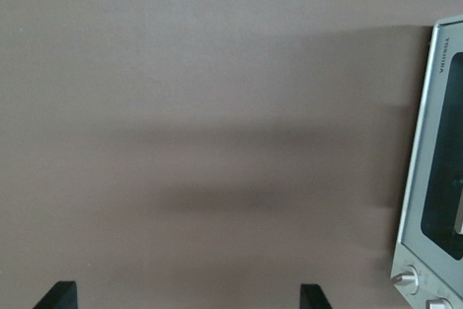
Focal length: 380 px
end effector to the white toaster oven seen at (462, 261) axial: 9 in
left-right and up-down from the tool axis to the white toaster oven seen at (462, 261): 11 in to the right, 4 in down
